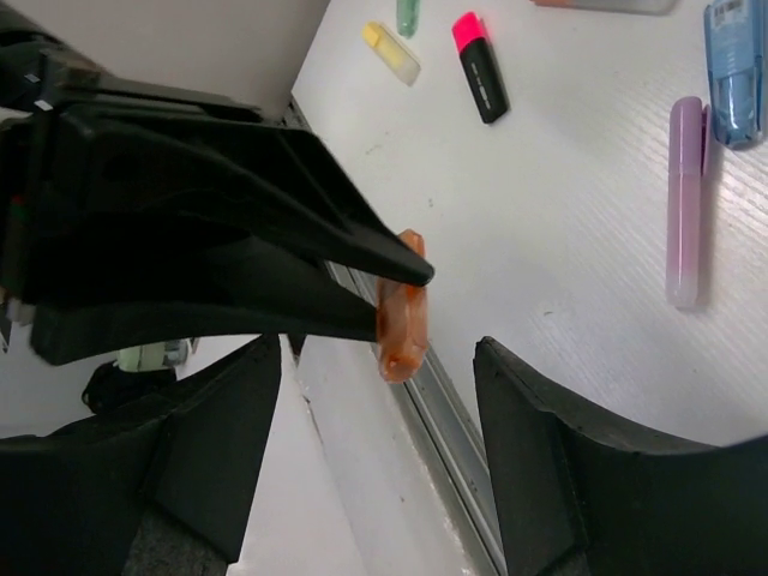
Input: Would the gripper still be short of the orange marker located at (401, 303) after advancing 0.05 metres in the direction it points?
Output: no
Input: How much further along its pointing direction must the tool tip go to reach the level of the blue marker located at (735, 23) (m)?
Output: approximately 0.188 metres
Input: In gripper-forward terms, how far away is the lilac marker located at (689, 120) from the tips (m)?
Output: approximately 0.157 metres
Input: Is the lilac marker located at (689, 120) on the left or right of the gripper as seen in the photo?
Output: right
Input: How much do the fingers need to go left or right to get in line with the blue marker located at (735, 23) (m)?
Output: right 0.187 metres
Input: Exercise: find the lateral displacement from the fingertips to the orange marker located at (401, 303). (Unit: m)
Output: right 0.008 metres
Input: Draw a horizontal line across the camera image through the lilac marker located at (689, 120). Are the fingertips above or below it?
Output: below
